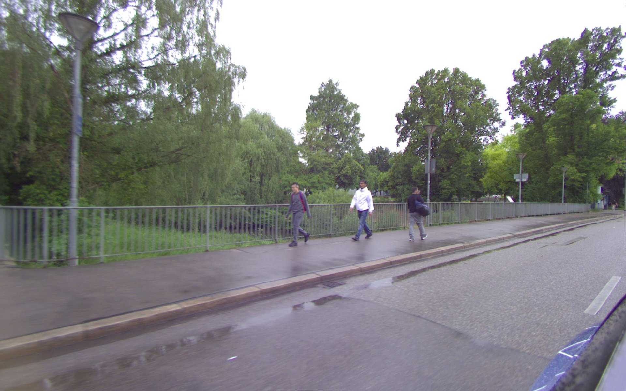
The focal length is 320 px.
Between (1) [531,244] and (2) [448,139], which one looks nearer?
(1) [531,244]

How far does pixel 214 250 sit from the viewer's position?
23474mm

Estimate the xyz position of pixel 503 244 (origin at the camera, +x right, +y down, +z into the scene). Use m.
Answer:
(6.00, 1.56, 9.99)

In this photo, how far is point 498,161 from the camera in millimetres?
57193

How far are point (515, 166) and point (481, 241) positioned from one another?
52.6 metres

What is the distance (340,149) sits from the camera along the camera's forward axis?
77159 mm

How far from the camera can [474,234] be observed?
37.0ft

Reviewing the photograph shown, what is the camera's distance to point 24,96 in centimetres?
1571

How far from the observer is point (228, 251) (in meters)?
23.6

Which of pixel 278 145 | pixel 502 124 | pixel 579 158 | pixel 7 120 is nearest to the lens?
pixel 7 120

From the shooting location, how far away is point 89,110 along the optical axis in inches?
641

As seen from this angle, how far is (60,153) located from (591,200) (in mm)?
53033

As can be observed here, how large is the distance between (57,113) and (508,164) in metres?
65.6

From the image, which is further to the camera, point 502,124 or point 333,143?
point 333,143

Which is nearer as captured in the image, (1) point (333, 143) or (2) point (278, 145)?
(2) point (278, 145)

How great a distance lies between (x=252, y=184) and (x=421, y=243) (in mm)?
46372

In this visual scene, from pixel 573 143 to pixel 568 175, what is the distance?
4902 mm

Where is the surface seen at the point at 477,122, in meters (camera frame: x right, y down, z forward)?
(22.92, -9.03, 44.03)

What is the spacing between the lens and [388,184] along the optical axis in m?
57.6

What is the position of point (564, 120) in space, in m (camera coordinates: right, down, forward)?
(28.48, -7.61, 36.09)

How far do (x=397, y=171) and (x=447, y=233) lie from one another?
4321 centimetres

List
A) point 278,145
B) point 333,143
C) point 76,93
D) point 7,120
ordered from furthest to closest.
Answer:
point 333,143 → point 278,145 → point 7,120 → point 76,93

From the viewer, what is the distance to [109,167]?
18.5 metres
